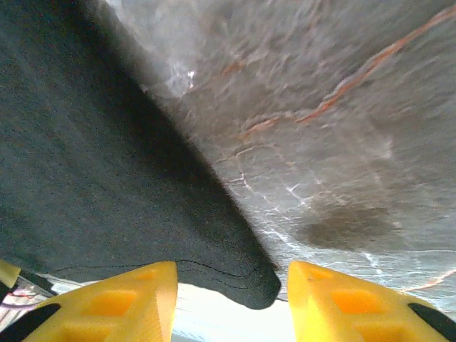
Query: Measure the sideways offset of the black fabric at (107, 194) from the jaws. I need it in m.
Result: Left by 0.048m
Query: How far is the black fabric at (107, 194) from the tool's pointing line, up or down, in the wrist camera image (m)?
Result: Up by 0.017m
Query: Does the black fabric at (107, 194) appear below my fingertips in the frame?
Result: No
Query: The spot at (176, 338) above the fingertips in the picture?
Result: No
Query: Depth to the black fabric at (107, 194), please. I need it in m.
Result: Around 0.106m
